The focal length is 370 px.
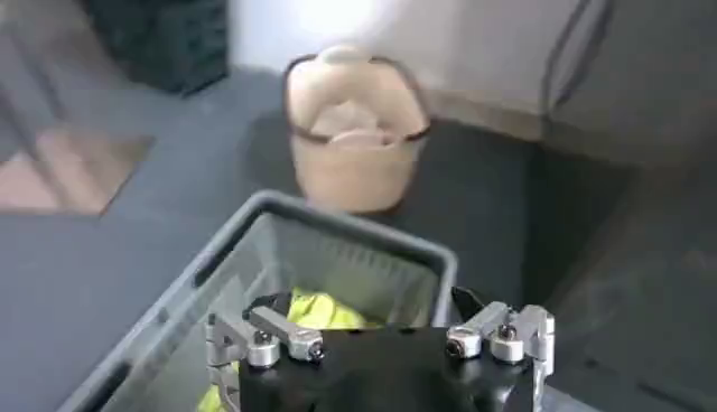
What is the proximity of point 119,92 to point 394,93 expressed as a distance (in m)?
0.949

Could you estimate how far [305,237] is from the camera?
543 mm

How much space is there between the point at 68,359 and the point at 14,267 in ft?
0.906

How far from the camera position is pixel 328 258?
1.788 feet

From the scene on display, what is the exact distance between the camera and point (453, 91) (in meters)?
1.168

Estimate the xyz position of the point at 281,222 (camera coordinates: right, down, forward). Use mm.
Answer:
(-115, 17, 547)

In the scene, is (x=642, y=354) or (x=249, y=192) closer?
(x=642, y=354)

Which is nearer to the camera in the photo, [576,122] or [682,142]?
[682,142]

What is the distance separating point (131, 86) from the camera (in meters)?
1.274

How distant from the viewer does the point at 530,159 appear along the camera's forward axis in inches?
42.98

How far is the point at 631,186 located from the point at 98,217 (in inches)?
39.04

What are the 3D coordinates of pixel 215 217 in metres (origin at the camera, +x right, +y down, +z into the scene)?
(-0.335, 0.016, 0.860)

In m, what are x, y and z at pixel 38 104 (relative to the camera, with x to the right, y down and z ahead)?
(-0.995, -0.329, 1.138)

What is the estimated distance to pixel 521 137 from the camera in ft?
3.836

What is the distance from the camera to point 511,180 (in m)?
1.019

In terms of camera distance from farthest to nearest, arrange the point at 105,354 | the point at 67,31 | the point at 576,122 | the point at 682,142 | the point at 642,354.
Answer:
the point at 67,31 → the point at 576,122 → the point at 105,354 → the point at 642,354 → the point at 682,142

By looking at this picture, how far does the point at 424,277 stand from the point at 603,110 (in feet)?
1.427

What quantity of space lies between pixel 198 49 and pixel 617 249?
119.4 cm

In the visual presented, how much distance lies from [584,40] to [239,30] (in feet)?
3.607

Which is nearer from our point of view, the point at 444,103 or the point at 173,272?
the point at 173,272

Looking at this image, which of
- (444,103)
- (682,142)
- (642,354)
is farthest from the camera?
(444,103)

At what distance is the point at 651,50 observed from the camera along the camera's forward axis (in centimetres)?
49.8

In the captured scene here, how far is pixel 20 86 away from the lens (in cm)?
121.9
